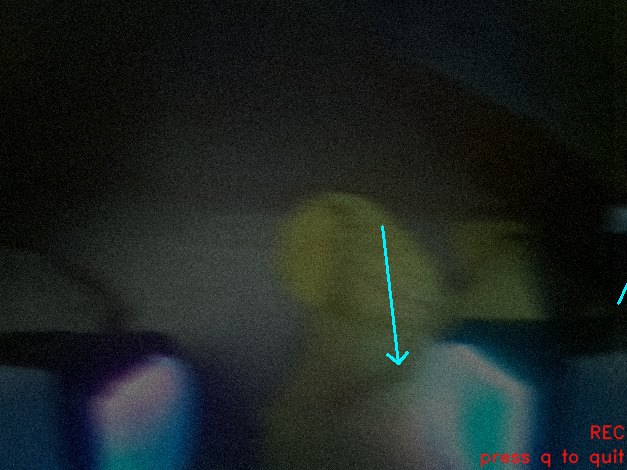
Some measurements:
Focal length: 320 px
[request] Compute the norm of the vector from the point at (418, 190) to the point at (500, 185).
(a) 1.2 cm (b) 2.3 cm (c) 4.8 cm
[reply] b
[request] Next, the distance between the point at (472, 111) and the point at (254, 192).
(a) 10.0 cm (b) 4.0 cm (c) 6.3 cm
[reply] c
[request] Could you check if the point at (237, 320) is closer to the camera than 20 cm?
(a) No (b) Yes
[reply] b
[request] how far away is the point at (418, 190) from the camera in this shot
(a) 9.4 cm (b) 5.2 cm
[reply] a
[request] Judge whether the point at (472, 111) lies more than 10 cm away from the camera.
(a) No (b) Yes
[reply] a
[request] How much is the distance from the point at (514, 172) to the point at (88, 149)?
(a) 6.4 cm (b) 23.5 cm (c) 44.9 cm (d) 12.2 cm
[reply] d
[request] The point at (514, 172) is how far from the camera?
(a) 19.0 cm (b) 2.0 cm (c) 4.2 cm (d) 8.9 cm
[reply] d
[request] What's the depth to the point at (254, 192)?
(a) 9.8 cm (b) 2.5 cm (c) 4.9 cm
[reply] a
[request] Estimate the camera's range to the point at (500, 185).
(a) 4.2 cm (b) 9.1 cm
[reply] b
